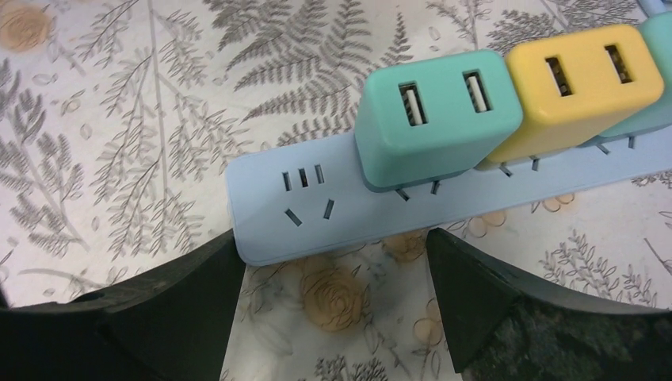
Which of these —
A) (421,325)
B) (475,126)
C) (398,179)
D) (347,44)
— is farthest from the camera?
(347,44)

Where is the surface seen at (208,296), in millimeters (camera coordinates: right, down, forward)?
(-41, 32, 107)

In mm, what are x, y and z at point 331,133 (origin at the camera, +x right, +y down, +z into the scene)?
(-4, -29, 167)

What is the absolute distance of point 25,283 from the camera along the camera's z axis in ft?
0.486

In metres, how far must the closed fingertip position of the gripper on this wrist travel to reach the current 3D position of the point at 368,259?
0.018

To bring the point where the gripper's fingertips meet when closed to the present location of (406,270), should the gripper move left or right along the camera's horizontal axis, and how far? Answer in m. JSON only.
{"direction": "right", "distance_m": 0.030}

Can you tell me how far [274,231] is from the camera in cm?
12.8

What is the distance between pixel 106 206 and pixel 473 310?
160 millimetres

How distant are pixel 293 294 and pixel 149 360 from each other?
0.254 feet

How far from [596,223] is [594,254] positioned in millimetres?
15

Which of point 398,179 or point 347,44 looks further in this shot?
point 347,44

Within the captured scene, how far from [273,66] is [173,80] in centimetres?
5.1

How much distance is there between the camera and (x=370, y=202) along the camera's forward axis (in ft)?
0.435

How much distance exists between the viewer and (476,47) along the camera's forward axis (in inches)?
7.09

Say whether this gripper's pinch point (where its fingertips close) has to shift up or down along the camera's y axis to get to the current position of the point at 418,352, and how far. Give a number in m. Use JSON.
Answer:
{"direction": "down", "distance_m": 0.048}

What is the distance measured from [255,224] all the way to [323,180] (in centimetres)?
3.1

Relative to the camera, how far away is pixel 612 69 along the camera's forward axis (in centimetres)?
9.3

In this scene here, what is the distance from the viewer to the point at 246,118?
0.553ft

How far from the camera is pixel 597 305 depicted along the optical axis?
0.066 meters

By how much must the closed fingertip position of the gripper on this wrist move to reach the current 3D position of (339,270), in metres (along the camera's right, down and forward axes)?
(0.001, 0.015, 0.002)

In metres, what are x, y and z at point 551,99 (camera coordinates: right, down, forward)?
(0.057, -0.025, 0.091)

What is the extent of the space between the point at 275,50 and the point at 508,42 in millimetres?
124

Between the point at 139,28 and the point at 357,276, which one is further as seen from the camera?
the point at 139,28

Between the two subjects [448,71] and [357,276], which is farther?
[357,276]

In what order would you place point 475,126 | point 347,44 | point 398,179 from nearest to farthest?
point 475,126 < point 398,179 < point 347,44

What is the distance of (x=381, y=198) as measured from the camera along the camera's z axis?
0.437ft

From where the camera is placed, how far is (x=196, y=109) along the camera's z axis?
169 millimetres
